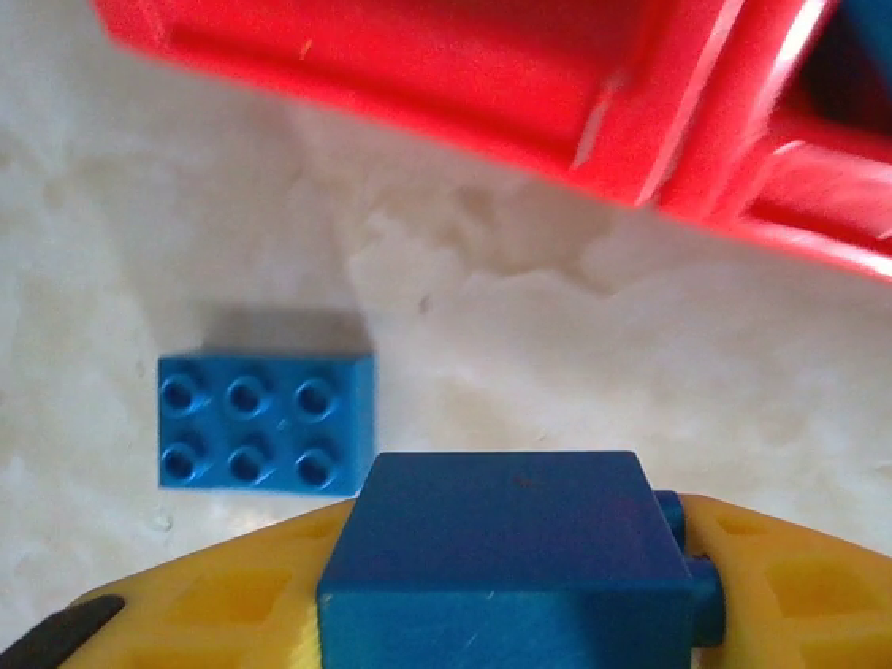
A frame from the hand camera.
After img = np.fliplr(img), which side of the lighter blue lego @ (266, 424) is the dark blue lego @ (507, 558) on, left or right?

left

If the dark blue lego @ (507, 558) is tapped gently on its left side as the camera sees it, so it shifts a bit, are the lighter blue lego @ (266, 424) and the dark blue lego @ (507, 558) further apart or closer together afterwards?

further apart

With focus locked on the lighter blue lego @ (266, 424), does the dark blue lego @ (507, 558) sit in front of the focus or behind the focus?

in front of the focus

